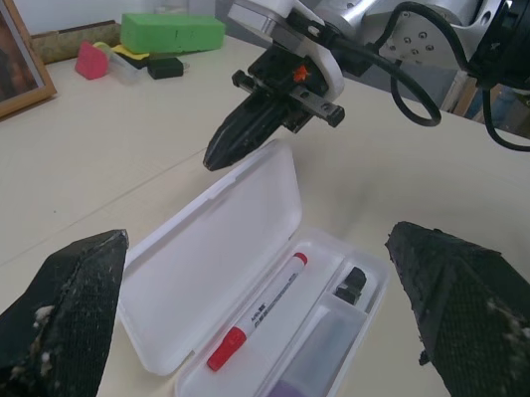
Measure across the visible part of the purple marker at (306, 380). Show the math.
Physical span: about 2.8 cm
Edges: (287, 367), (324, 392)
Span in pixels = sqrt((324 - 287)^2 + (392 - 367)^2) = 45 px
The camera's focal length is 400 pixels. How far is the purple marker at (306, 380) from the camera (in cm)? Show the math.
Distance = focal length * physical span / span in pixels = 400 * 2.8 / 45 = 24.9 cm
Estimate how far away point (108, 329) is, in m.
0.087
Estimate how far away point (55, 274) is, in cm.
7.2
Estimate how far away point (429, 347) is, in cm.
8.4
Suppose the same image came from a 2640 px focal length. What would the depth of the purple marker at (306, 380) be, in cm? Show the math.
Distance = focal length * physical span / span in pixels = 2640 * 2.8 / 45 = 164.3 cm
